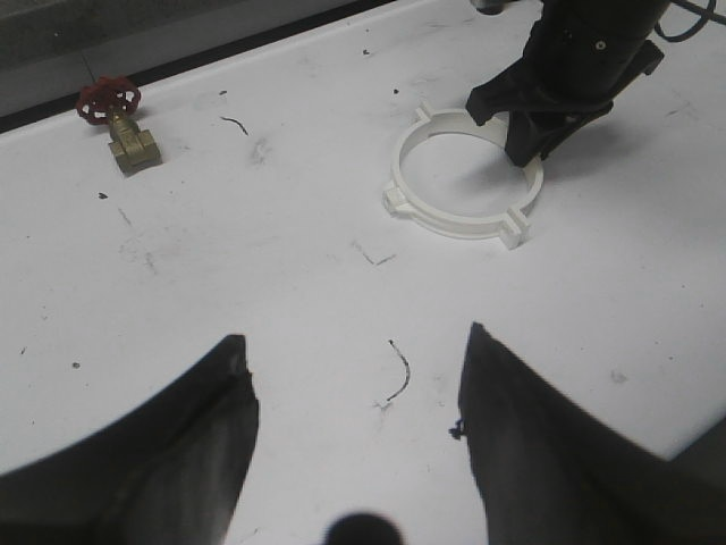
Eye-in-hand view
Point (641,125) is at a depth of 500 millimeters.
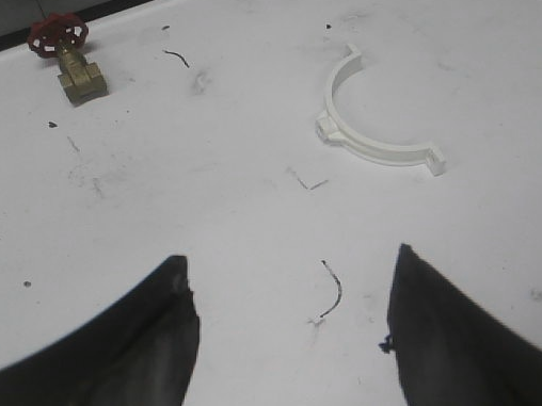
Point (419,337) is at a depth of 104 millimeters.
